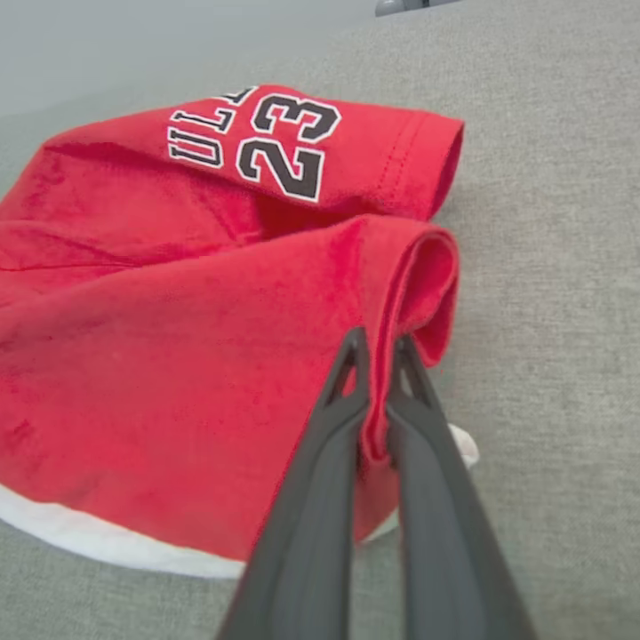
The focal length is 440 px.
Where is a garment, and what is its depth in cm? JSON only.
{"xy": [85, 348], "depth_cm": 14.9}
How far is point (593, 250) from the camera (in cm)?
16.3
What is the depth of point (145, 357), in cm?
14.6
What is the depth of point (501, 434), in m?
0.14
